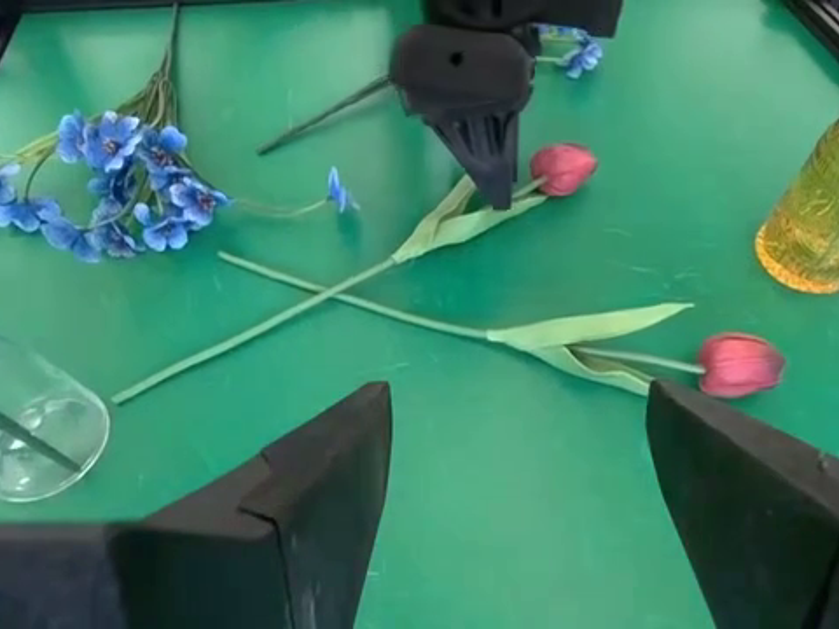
**17 millimetres: is the red tulip seen at column 563, row 163 wider than that? Yes or no?**
yes

**What's the z-distance of the red tulip seen at column 563, row 163 from the camera?**
Somewhere near 378 millimetres.

